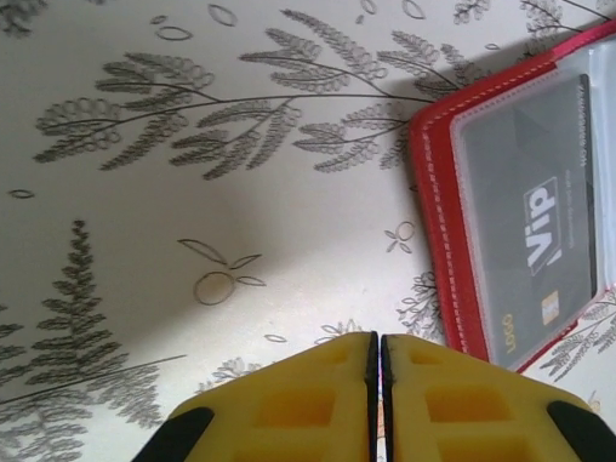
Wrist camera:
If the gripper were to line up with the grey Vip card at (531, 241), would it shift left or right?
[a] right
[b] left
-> a
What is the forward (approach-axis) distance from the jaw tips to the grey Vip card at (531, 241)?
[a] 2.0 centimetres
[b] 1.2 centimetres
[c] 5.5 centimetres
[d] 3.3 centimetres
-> c
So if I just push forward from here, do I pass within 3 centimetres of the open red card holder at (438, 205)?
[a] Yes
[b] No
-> a
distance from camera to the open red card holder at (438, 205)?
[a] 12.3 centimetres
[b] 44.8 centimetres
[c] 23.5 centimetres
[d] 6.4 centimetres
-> a
